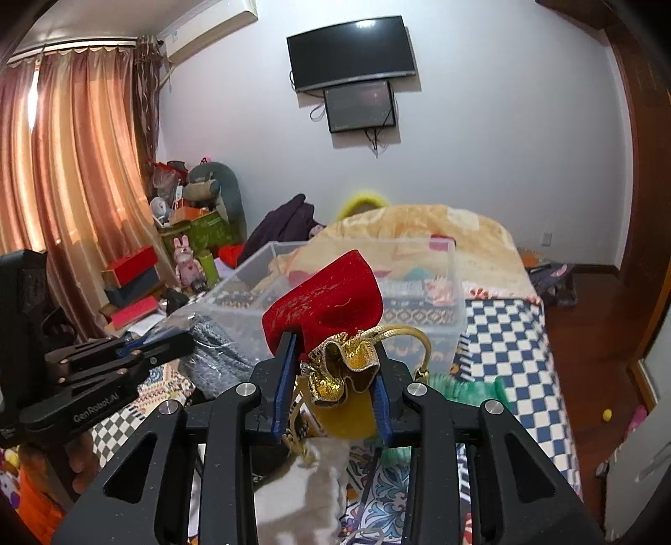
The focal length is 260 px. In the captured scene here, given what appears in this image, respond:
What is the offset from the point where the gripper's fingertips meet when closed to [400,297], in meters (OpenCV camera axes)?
(0.093, -0.012, 0.196)

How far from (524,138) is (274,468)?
1814 millimetres

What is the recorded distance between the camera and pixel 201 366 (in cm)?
17.1

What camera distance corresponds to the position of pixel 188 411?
0.224 ft

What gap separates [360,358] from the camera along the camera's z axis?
0.329 ft

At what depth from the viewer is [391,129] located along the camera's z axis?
132.0cm

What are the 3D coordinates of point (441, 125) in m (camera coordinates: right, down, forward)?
(0.663, -0.893, 1.214)

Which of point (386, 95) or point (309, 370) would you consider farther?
point (386, 95)

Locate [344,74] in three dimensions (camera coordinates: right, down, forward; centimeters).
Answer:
(9.6, -117.8, 115.9)

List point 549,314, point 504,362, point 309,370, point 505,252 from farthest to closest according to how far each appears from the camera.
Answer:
point 549,314, point 505,252, point 504,362, point 309,370

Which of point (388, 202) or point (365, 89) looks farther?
point (388, 202)

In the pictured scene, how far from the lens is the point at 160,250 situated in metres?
1.580

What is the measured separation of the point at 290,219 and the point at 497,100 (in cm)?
140.9

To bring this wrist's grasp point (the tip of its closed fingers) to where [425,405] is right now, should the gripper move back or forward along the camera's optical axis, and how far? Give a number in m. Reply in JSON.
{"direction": "back", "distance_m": 0.061}

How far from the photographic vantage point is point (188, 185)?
1.700 m

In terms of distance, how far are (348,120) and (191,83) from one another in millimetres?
1396

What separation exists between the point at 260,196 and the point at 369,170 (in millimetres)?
801

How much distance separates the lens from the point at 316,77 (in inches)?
47.53

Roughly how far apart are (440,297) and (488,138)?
4.745 feet

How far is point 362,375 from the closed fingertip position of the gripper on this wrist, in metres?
0.034

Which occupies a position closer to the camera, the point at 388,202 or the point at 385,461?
the point at 385,461

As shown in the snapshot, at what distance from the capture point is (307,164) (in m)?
1.575

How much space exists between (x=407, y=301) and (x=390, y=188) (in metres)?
1.355

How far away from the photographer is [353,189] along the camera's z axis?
5.164 feet

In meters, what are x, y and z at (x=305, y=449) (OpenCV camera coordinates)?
(-0.015, 0.117, 0.148)

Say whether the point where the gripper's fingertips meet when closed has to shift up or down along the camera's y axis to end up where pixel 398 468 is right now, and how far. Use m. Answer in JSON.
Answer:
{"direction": "down", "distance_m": 0.100}

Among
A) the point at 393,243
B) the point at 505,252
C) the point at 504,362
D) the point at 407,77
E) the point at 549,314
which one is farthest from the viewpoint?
the point at 407,77
